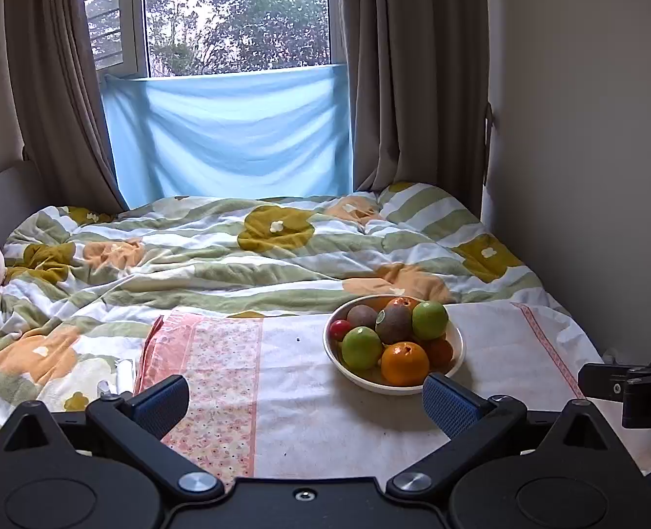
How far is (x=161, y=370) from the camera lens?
47.5 cm

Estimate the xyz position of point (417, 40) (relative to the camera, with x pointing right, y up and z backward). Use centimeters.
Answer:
(37.3, 89.5, -121.5)

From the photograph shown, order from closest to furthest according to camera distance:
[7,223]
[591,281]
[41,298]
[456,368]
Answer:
[456,368] → [41,298] → [591,281] → [7,223]

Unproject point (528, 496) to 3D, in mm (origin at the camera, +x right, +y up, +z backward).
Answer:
(39, -42, -49)

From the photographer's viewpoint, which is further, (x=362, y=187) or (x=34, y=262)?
(x=362, y=187)

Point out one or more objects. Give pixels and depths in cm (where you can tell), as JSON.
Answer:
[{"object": "pink floral band", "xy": [223, 386]}, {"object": "white bowl", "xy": [457, 343], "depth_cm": 48.9}, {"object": "small red fruit", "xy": [339, 330], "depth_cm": 50.3}, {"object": "orange", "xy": [405, 364], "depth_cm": 42.6}, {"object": "rumpled flowered duvet", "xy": [223, 253], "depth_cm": 112.9}]

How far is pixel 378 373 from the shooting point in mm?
467

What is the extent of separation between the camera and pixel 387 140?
4.508 feet

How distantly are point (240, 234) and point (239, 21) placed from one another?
1038mm

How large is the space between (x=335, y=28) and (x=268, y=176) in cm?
78.7

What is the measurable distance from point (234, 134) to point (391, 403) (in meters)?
1.49

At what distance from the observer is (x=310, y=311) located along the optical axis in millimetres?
892

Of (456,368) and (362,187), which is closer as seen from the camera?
(456,368)

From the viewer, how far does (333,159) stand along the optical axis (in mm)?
1704

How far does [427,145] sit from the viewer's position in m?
1.42

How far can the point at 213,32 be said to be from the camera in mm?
1372

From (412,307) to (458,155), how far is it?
1.25m

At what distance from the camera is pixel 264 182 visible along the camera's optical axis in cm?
170.3
